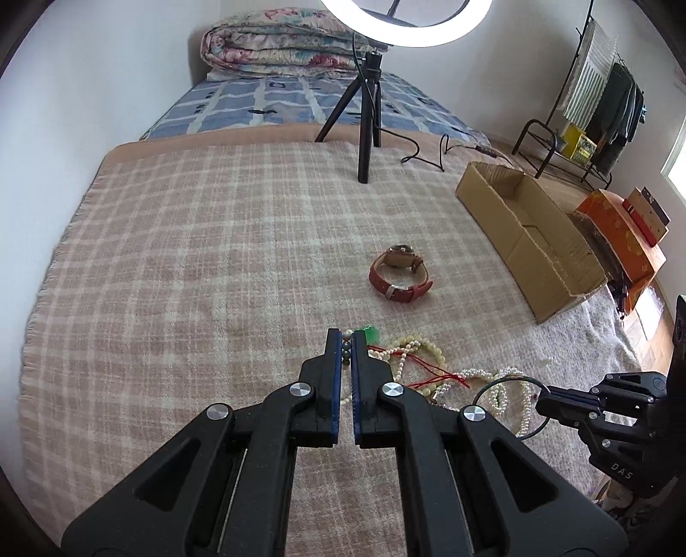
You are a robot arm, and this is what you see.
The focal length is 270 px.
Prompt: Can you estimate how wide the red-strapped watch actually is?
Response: 59 millimetres.

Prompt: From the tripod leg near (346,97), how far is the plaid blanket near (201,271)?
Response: 333 millimetres.

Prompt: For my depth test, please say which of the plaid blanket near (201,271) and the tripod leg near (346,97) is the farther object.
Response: The tripod leg.

